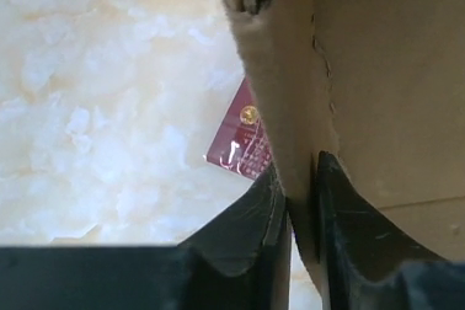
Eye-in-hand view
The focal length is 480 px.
left or right of the jaws: the small dark red card at (239, 149)
Answer in a sentence.
To grasp the small dark red card at (239, 149), the jaws have to slide left.
4 inches forward along the gripper axis — would that still leave it short of the small dark red card at (239, 149)?
no
